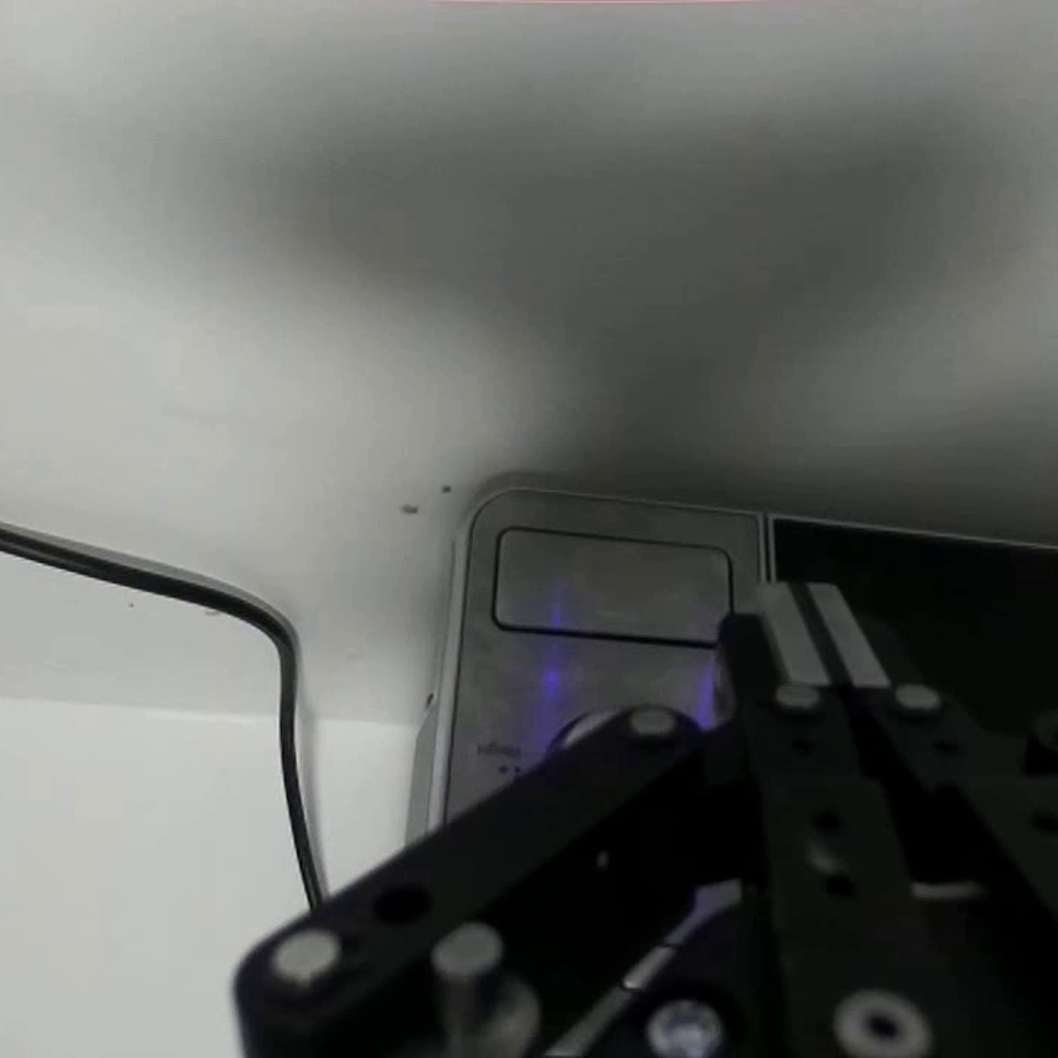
Estimate the rectangular button at (592, 585)'s real width, not how big it looks in the image. Measure in centimeters. Format: JSON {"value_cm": 2.5}
Distance of the rectangular button at (592, 585) from the lens in centimeters? Format: JSON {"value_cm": 25.2}
How long is the rectangular button at (592, 585) in actual size in centimeters? Format: JSON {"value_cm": 5.9}
